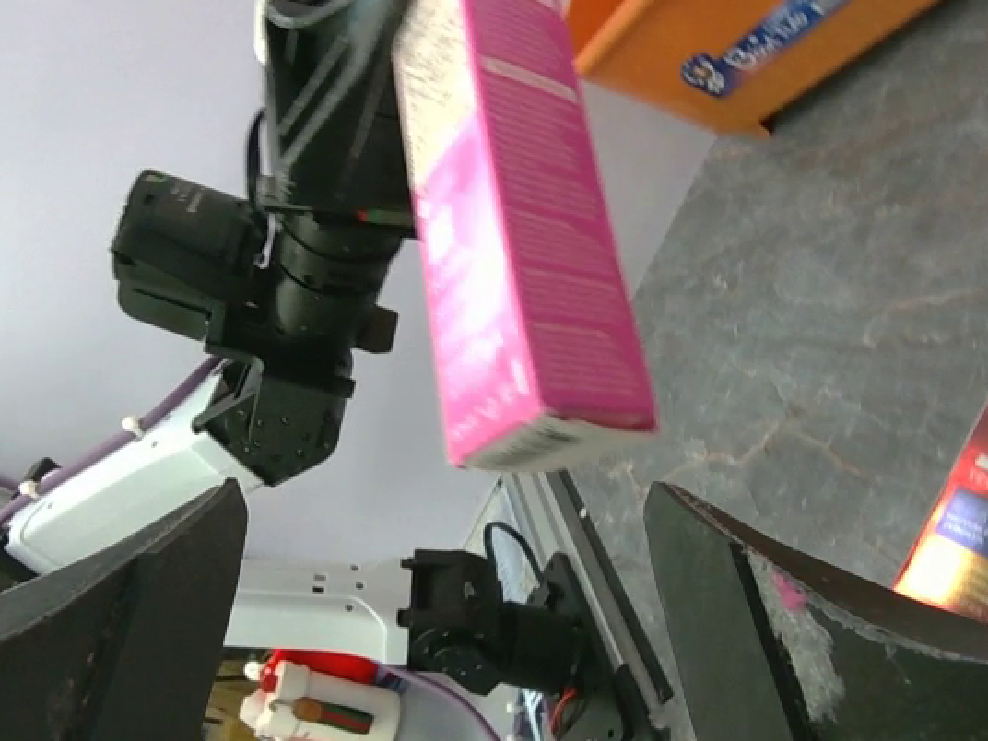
Ignoring sideways offset, the pink carton at (539, 351) is ahead of the fingertips along the gripper's pointing direction by 1.4 cm.
To be level with the red carton at (977, 563), the gripper must still advance 4.3 cm.
Horizontally, the pink carton at (539, 351) is offset from the gripper to the right.
Laterally, the red carton at (977, 563) lies away from the gripper tips by 19.5 cm to the right.
